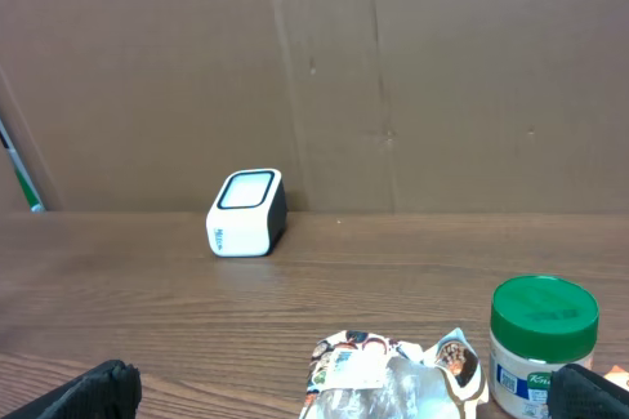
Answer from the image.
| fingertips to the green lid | 21 centimeters |
